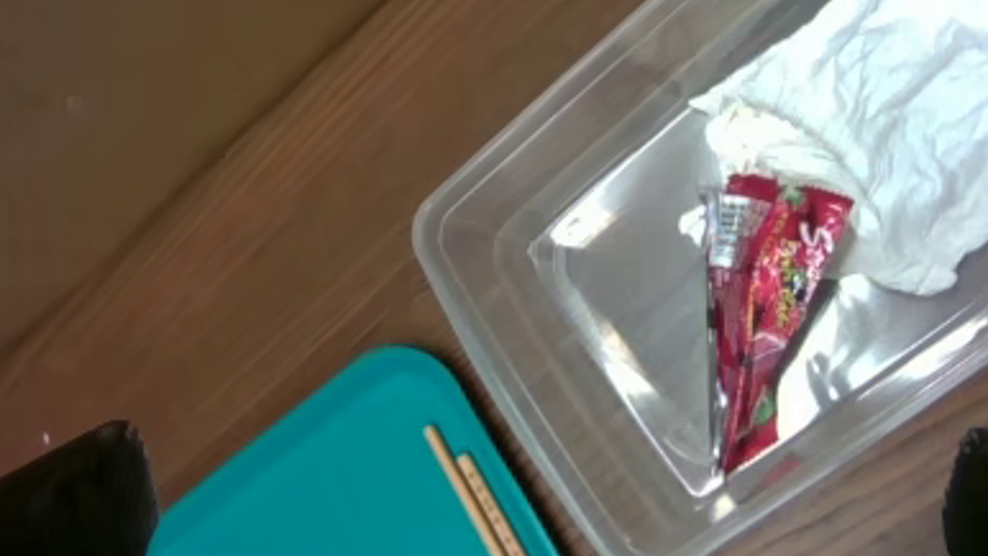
1. Suppose I mirror this picture across its horizontal axis. Would the napkin @ 938,103 then appear on the left or right?
right
2. Rotate the picture 90 degrees clockwise: which edge, top or bottom, is the napkin @ 938,103 now closer to?
bottom
